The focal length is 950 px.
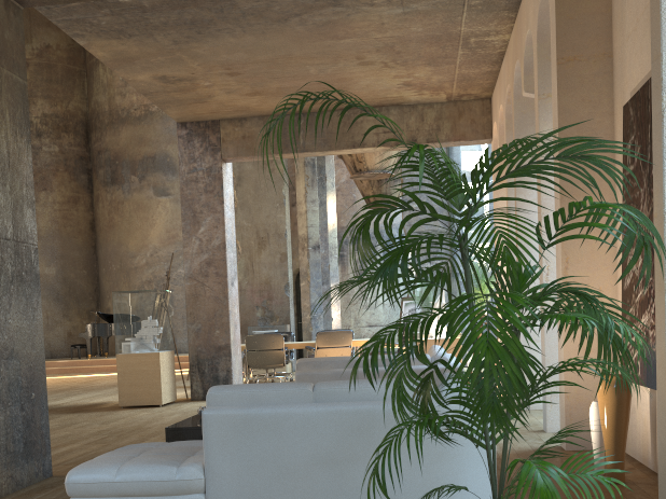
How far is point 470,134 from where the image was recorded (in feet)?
42.7

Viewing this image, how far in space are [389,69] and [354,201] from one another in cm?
1535

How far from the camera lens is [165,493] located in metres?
4.34

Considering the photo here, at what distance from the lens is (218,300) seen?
518 inches

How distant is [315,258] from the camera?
19.3 metres

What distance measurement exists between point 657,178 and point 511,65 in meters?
6.37

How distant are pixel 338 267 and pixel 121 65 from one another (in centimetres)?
1651

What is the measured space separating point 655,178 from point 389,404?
4.88 ft

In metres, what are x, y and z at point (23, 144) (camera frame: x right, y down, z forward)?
(-2.12, -0.71, 6.55)

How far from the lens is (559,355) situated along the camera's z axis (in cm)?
706

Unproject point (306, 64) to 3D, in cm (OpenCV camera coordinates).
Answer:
(-30, -201, 1084)

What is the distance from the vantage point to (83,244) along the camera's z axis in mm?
28649

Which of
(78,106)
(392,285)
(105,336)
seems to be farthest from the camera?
(78,106)

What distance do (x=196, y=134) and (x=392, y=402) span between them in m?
10.4

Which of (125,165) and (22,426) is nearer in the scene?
(22,426)

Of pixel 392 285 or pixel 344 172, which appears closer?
pixel 392 285

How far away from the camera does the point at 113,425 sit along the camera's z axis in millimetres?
10057

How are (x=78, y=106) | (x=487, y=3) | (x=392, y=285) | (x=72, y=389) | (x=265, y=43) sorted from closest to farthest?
(x=392, y=285) → (x=487, y=3) → (x=265, y=43) → (x=72, y=389) → (x=78, y=106)

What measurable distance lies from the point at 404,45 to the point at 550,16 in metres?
3.19

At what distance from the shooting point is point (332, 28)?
965 centimetres

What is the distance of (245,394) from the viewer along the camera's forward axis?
4.47m

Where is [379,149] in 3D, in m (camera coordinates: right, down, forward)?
(0.63, -1.33, 13.23)

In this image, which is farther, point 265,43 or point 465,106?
point 465,106
